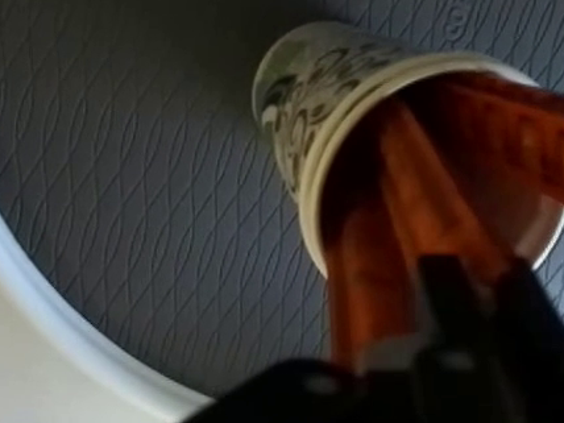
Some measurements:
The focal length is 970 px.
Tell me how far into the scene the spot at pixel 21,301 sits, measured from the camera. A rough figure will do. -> 39 cm
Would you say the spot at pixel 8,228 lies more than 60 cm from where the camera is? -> No
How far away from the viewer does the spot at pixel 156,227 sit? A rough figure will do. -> 41 cm
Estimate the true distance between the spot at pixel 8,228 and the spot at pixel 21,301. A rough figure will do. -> 3 cm
